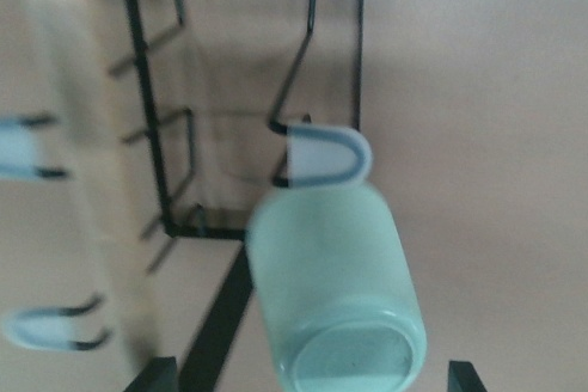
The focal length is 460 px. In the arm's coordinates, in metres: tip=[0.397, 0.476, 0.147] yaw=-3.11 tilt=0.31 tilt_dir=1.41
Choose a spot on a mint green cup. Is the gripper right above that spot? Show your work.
Mint green cup: at (334, 296)
Where the gripper would land: (319, 354)
Gap right in the picture ≈ 0.006 m
Gap up in the picture ≈ 0.021 m
Picture right, in the arm's axes = (cos(yaw), sin(yaw)) = (cos(-3.11), sin(-3.11)) = (-1.000, -0.032)
Picture up, in the arm's axes = (-sin(yaw), cos(yaw)) = (0.032, -1.000)
Move = gap right · picture right + gap up · picture up = 0.006 · (-1.000, -0.032) + 0.021 · (0.032, -1.000) = (-0.005, -0.021) m
Target = tip + move = (0.397, 0.476) + (-0.005, -0.021) = (0.392, 0.455) m
Length of the move = √((-0.005)² + (-0.021)²) = 0.022 m
Lined up (within 0.02 m)? 0.022 ≥ 0.02, so no
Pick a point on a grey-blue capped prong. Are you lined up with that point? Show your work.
Grey-blue capped prong: at (326, 153)
Where the gripper would land: (319, 354)
Gap right in the picture ≈ 0.004 m
Gap up in the picture ≈ 0.078 m
Picture right, in the arm's axes = (cos(yaw), sin(yaw)) = (cos(-3.11), sin(-3.11)) = (-1.000, -0.032)
Picture up, in the arm's axes = (-sin(yaw), cos(yaw)) = (0.032, -1.000)
Move = gap right · picture right + gap up · picture up = 0.004 · (-1.000, -0.032) + 0.078 · (0.032, -1.000) = (-0.002, -0.078) m
Target = tip + move = (0.397, 0.476) + (-0.002, -0.078) = (0.395, 0.398) m
Length of the move = √((-0.002)² + (-0.078)²) = 0.078 m
Lined up (within 0.02 m)? 0.078 ≥ 0.02, so no
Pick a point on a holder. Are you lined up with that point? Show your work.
Holder: at (142, 93)
Where the gripper would land: (319, 354)
Gap right in the picture ≈ -0.122 m
Gap up in the picture ≈ 0.068 m
Picture right, in the arm's axes = (cos(yaw), sin(yaw)) = (cos(-3.11), sin(-3.11)) = (-1.000, -0.032)
Picture up, in the arm's axes = (-sin(yaw), cos(yaw)) = (0.032, -1.000)
Move = gap right · picture right + gap up · picture up = -0.122 · (-1.000, -0.032) + 0.068 · (0.032, -1.000) = (0.124, -0.064) m
Target = tip + move = (0.397, 0.476) + (0.124, -0.064) = (0.521, 0.412) m
Length of the move = √(0.124² + (-0.064)²) = 0.140 m
Lined up (within 0.02 m)? 0.140 ≥ 0.02, so no
